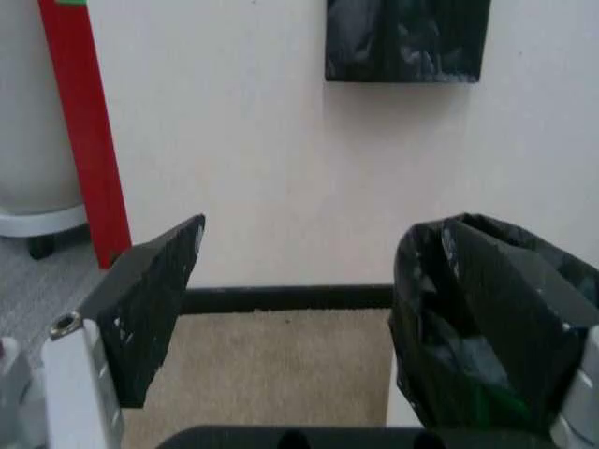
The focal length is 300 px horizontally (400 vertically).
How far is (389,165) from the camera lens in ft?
2.058

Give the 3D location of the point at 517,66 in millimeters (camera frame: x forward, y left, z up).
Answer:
(569, -414, 230)

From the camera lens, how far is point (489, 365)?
0.265 meters

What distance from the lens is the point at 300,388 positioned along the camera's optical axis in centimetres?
58.5

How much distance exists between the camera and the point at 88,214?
0.774 metres

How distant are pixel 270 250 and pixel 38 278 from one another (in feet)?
2.111

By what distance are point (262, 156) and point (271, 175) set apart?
0.035m

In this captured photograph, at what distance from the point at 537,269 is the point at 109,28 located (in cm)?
63.4

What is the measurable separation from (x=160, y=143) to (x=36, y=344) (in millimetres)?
425

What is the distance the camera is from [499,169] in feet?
2.109

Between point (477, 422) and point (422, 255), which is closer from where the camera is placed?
point (477, 422)

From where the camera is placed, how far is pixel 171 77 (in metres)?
0.542

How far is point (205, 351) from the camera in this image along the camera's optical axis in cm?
64.0

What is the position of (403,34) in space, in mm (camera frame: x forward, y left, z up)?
(472, -164, 229)

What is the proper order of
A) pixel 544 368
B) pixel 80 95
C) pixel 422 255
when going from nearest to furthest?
pixel 544 368 < pixel 422 255 < pixel 80 95

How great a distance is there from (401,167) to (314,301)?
30.6 centimetres

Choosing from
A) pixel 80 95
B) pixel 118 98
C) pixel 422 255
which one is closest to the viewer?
pixel 422 255

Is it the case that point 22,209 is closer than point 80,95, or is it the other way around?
point 80,95

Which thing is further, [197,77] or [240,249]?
[240,249]

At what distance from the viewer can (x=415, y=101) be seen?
58.4cm

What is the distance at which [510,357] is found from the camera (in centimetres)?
8.6

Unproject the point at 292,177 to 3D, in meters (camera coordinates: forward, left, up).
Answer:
(0.624, 0.014, 0.078)

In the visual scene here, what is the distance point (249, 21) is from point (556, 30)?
1.833ft
